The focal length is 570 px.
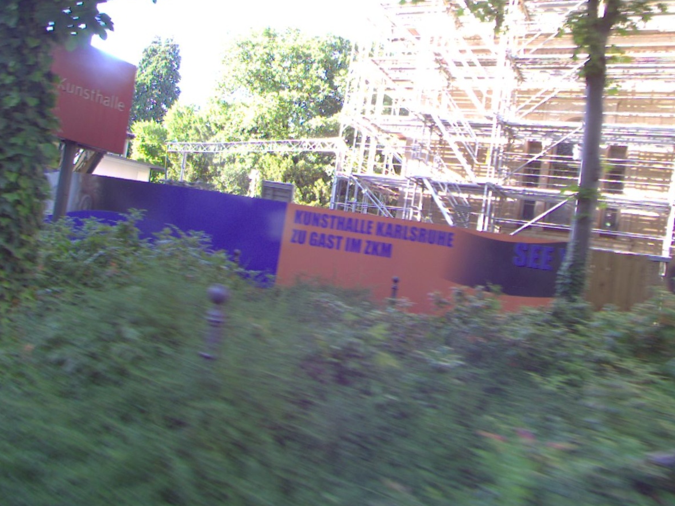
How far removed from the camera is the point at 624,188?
720 inches

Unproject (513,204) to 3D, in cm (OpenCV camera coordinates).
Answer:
(623, -164, 1980)

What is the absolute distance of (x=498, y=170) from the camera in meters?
18.1

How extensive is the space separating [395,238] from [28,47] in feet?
20.6

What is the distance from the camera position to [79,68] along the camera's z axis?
324 inches

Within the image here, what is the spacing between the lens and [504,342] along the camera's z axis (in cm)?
467

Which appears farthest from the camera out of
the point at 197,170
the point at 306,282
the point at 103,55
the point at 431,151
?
the point at 197,170

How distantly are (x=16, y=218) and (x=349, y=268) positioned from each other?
233 inches

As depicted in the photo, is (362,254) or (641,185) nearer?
(362,254)

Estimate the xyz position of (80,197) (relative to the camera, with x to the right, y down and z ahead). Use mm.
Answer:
(-4786, -1008, 10683)

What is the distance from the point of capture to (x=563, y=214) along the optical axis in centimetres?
1988

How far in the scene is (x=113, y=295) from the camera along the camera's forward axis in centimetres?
542

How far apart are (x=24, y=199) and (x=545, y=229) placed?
59.5 ft

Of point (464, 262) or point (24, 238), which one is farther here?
point (464, 262)

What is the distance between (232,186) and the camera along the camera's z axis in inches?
1791

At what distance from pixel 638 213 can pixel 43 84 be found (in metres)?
18.2

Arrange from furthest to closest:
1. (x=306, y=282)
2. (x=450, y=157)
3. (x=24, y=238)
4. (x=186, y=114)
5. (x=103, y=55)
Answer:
(x=186, y=114)
(x=450, y=157)
(x=103, y=55)
(x=306, y=282)
(x=24, y=238)

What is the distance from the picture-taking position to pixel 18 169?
4.10 metres

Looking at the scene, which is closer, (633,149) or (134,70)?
(134,70)

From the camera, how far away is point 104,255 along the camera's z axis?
6002 mm

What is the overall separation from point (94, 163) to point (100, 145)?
10.3m

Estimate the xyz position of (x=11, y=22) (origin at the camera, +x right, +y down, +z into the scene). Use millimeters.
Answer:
(-2233, -1522, 3886)

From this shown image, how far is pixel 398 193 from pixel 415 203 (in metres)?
3.09
